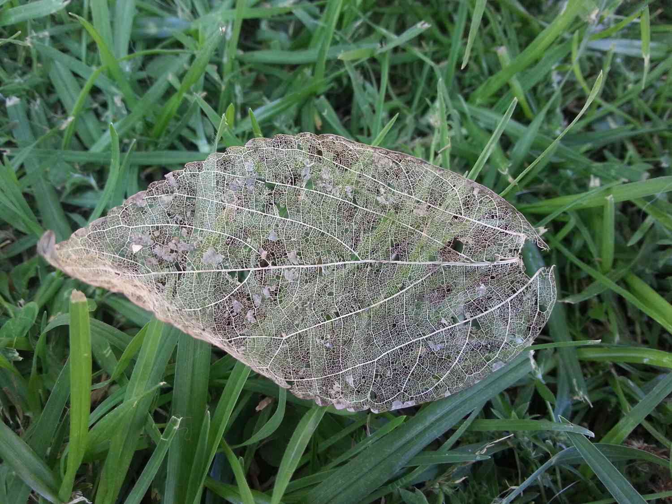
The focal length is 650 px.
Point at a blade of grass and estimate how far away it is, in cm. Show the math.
Location: (560, 137)
Edge pixels: (503, 196), (601, 72)
Apparent size = sqrt((601 - 503)^2 + (196 - 72)^2) = 158 px
Real size: about 3.0 cm
Distance = focal length * real size / apparent size = 650 * 3.0 / 158 = 12.3 cm
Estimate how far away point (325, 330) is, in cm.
11.5
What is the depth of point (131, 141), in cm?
14.8
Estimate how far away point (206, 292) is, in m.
0.112
